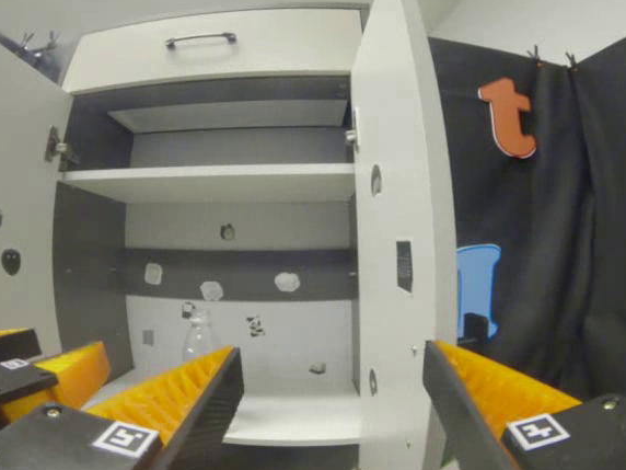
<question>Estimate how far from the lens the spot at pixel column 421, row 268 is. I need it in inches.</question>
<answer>9.1 in.</answer>
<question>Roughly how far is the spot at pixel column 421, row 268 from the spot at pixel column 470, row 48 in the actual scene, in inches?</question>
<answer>42.3 in.</answer>
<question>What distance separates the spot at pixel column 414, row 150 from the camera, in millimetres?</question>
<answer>234 mm.</answer>
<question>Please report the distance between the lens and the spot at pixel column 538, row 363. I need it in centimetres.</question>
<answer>84.3 cm.</answer>
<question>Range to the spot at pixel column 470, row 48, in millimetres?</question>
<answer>908 mm.</answer>
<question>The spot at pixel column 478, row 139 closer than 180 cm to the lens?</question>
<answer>Yes.</answer>
